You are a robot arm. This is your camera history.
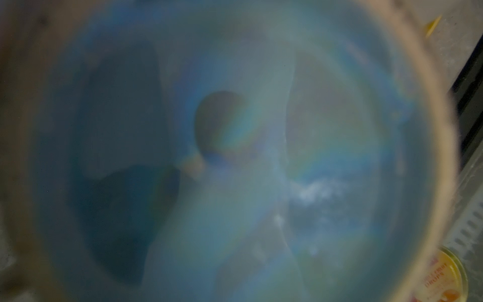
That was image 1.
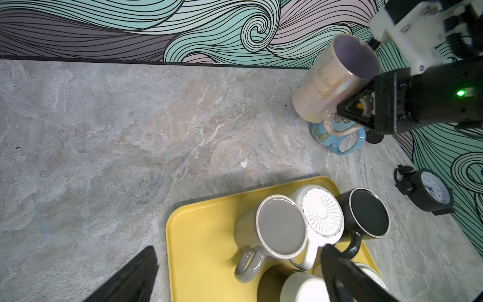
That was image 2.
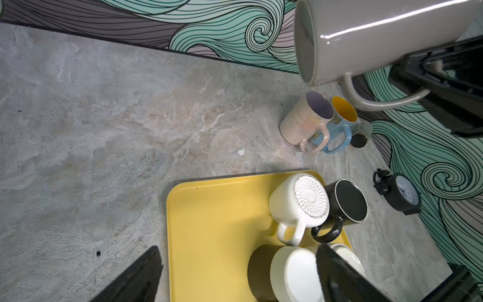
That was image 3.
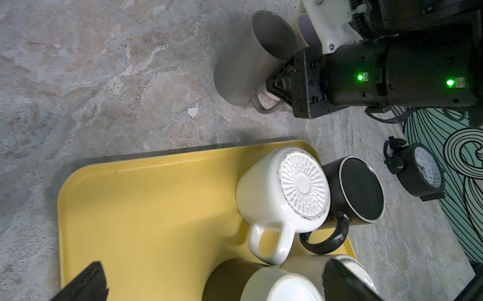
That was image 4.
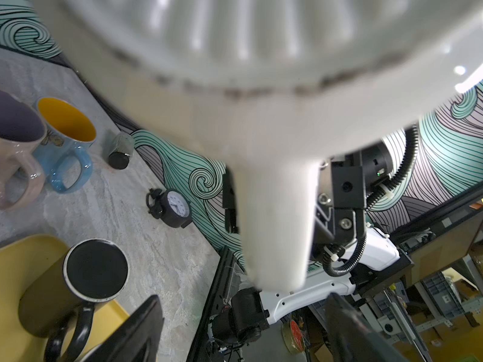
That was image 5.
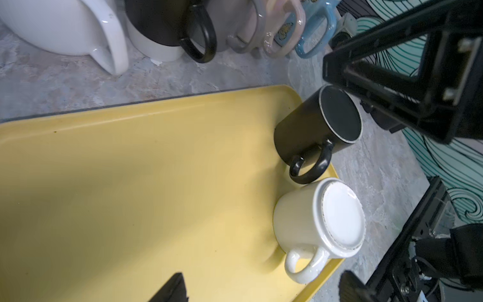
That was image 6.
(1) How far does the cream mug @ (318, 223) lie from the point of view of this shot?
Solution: 21.4 centimetres
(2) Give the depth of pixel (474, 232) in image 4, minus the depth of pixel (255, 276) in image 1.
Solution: 51.3 centimetres
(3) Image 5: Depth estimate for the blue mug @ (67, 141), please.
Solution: 31.0 centimetres
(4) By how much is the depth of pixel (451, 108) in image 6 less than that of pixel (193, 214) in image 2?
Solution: 21.2 centimetres
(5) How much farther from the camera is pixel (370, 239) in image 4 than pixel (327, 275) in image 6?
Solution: 18.0 centimetres
